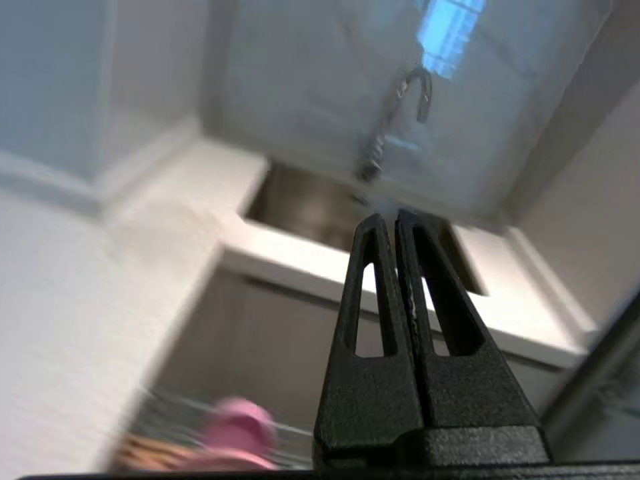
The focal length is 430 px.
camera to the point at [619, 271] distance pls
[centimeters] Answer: I'd estimate 69.1 centimeters.
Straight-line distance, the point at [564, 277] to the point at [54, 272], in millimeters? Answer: Around 876 millimeters, point to point.
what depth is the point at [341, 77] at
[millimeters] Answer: Depth: 1140 millimeters.
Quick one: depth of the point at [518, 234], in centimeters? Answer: About 107.4 centimeters.
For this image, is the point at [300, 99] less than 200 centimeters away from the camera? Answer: Yep.
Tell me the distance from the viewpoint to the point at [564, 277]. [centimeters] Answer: Depth: 84.7 centimeters.
